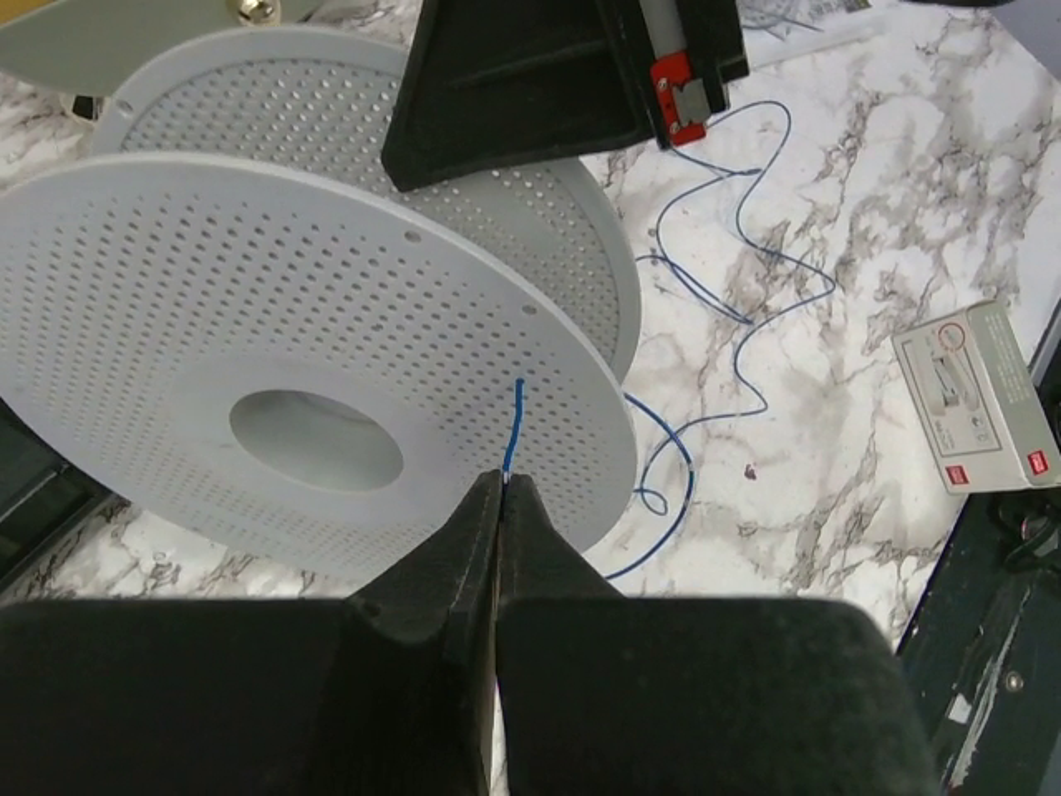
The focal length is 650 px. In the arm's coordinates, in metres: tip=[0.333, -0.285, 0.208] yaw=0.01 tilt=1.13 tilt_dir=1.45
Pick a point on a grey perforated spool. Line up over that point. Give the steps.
Grey perforated spool: at (289, 95)
Where the gripper would land: (422, 529)
Error right in the picture ≈ -0.058 m
Error up in the picture ≈ 0.111 m
Picture right, in the arm's axes = (cos(yaw), sin(yaw)) = (cos(0.01), sin(0.01)) = (1.000, 0.010)
Picture up, in the arm's axes = (-sin(yaw), cos(yaw)) = (-0.010, 1.000)
Move = error right × picture right + error up × picture up = -0.058 × (1.000, 0.010) + 0.111 × (-0.010, 1.000) = (-0.059, 0.110) m
Goal = tip + move = (0.333, -0.285) + (-0.059, 0.110) = (0.274, -0.175) m
Distance to move = √((-0.059)² + 0.110²) = 0.125 m
Lined up before the move (within 0.02 m)? 0.125 ≥ 0.02, so no
